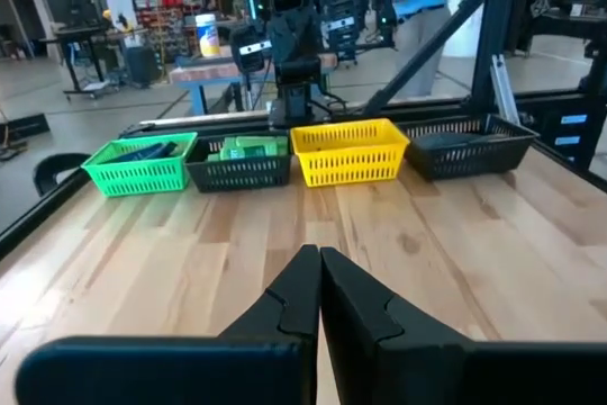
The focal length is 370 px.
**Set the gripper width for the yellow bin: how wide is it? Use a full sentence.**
The width of the yellow bin is 144 millimetres.

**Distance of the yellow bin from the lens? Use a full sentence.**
Looking through the camera, the yellow bin is about 483 millimetres away.

